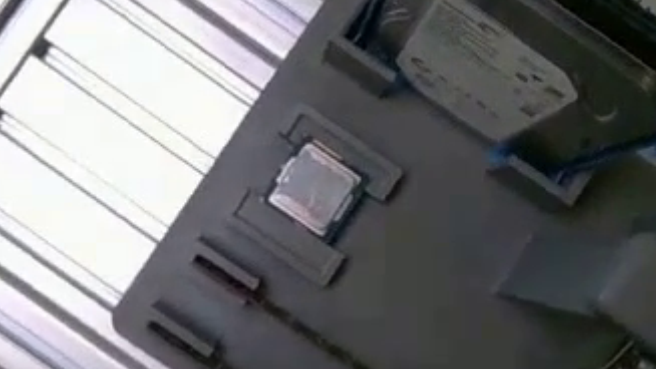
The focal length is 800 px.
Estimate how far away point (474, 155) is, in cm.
36.9
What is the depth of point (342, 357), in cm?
36.7
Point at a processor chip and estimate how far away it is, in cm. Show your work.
Pixel: (313, 191)
Edge pixels: (282, 166), (348, 210)
Apparent span = √((348 - 282)² + (210 - 166)²) = 79 px
True span ≈ 3.5 cm
Distance = focal length × true span / apparent span = 800 × 3.5 / 79 = 35.4 cm
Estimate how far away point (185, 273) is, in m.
0.362
